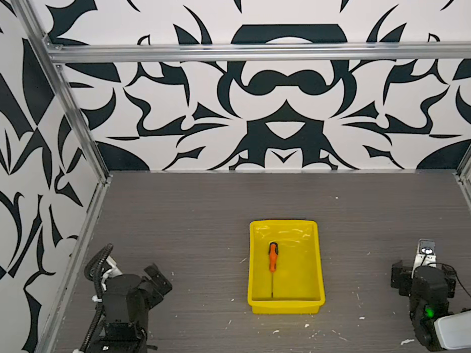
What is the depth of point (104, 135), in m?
1.162
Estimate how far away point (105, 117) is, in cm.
111.8
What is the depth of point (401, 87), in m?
1.060
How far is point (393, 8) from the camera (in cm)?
89.4
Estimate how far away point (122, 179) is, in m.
1.265
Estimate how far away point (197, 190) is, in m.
1.258
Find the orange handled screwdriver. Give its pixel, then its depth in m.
(272, 250), 1.019 m
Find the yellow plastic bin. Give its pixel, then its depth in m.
(285, 273), 0.996 m
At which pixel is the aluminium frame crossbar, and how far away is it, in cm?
(52, 52), 93.3 cm
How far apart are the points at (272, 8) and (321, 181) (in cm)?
54.5
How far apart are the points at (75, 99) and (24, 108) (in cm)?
18.8
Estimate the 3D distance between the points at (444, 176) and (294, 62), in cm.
63.0
